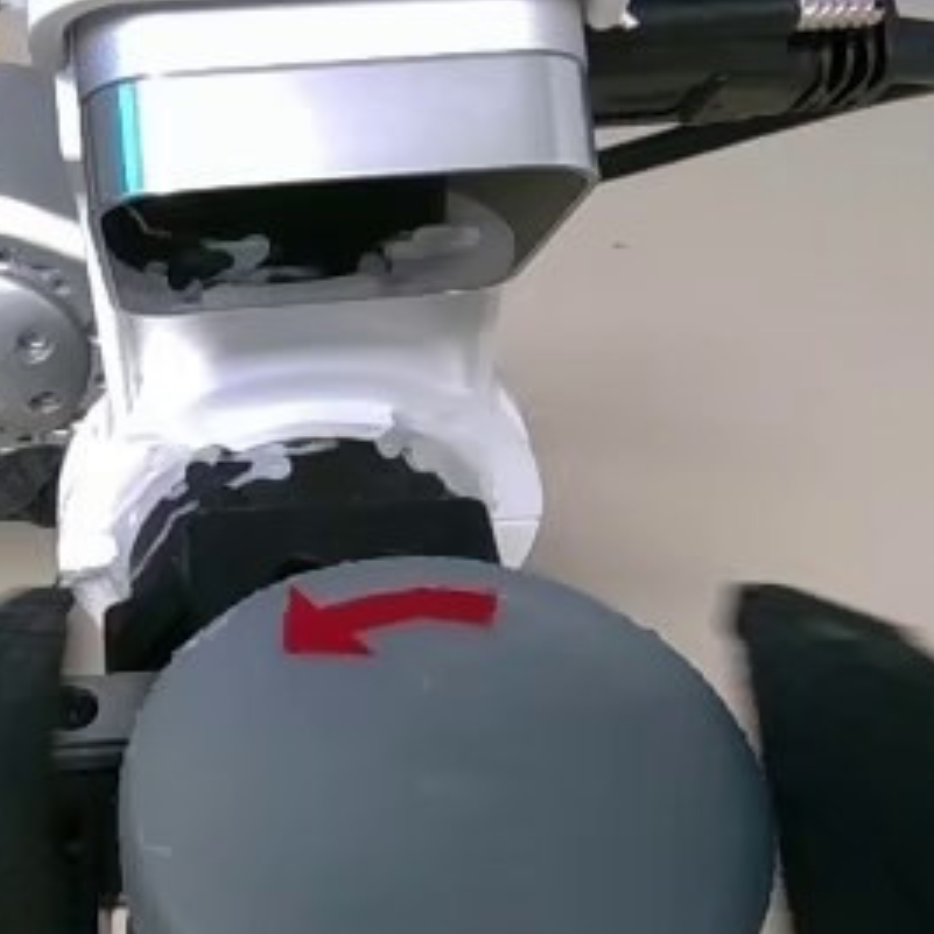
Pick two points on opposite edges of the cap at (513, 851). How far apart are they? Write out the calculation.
True span: about 5.1 cm
Opposite edges: (124, 851), (771, 851)
Span in the image = 771 - 124 = 647 px
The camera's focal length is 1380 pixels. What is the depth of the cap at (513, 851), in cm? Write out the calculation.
Depth = focal length * true span / span in the image = 1380 * 5.1 / 647 = 10.9 cm
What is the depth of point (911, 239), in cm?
47.9
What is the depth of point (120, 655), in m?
0.178
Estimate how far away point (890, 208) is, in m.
0.493
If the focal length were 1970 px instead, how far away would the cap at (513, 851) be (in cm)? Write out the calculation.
Depth = focal length * true span / span in the image = 1970 * 5.1 / 647 = 15.5 cm
